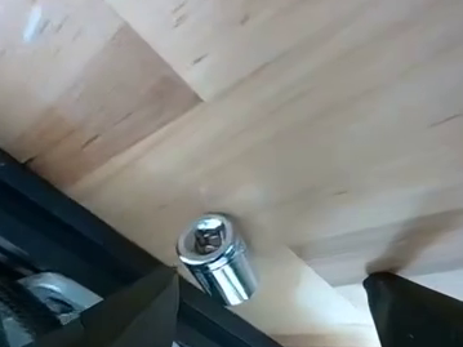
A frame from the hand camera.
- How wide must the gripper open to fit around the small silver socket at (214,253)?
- 1.3 centimetres.
